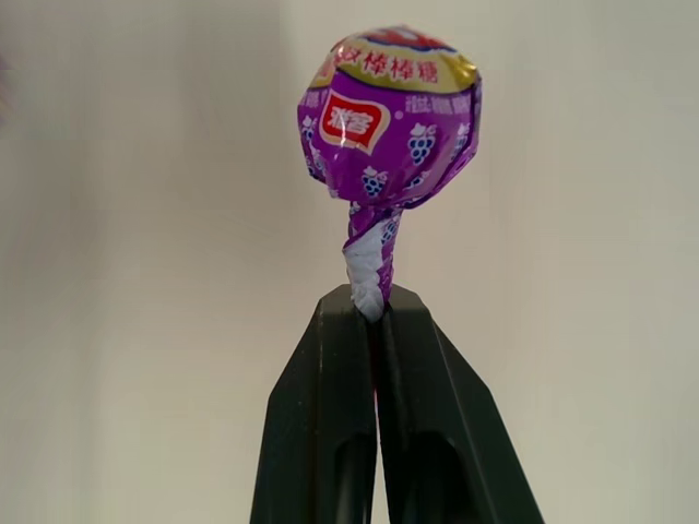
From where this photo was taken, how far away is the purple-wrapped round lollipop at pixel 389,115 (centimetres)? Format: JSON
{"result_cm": 7}
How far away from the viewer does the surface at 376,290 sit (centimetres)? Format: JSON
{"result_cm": 8}
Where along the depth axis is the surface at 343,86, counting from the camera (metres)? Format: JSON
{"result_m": 0.07}
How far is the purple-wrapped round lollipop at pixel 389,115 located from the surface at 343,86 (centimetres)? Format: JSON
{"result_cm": 1}
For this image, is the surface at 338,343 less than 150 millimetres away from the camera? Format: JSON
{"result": true}
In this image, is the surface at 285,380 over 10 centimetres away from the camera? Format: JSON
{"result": false}
